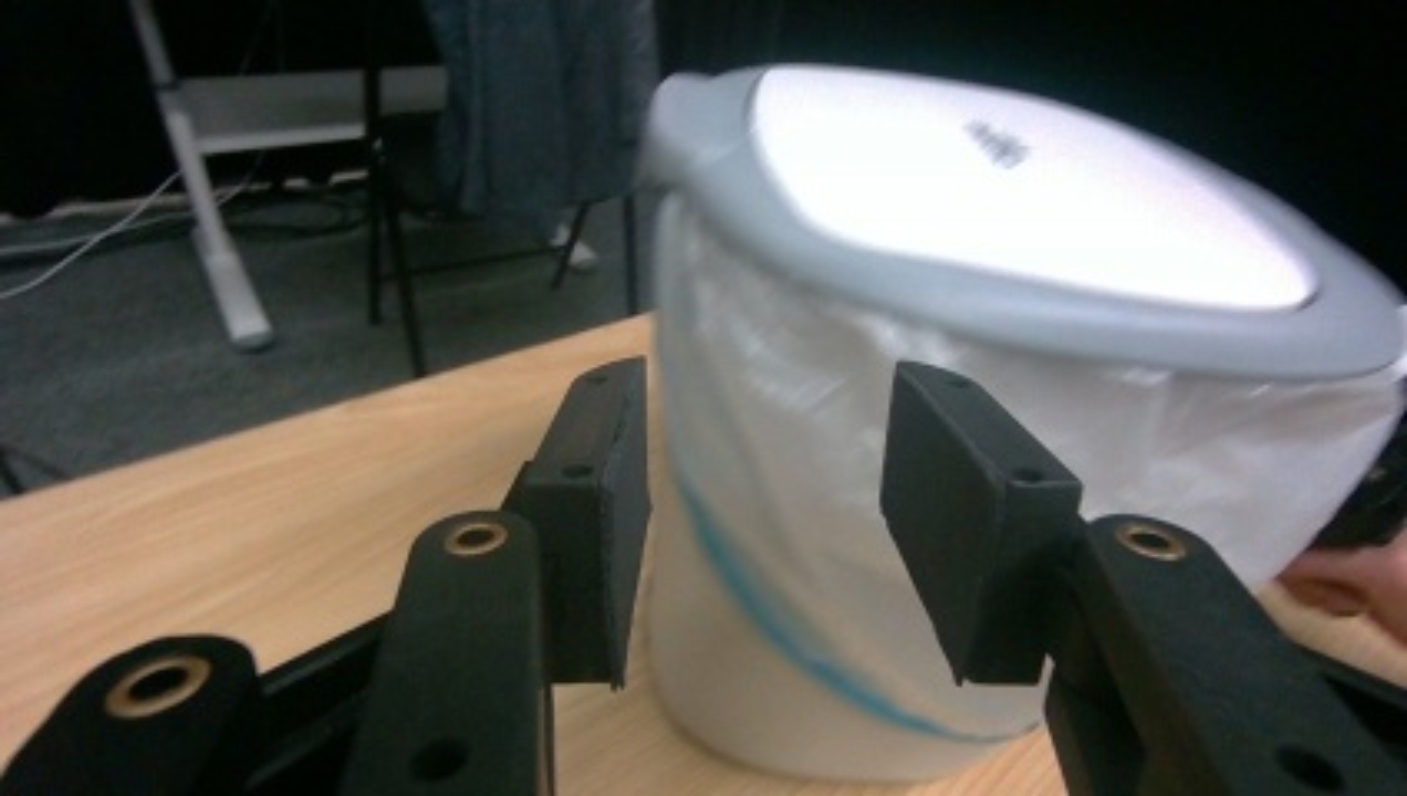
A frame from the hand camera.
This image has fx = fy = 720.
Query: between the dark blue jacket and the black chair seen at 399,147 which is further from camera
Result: The black chair is further away.
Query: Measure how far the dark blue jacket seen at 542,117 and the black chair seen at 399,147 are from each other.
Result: Roughly 29.8 cm.
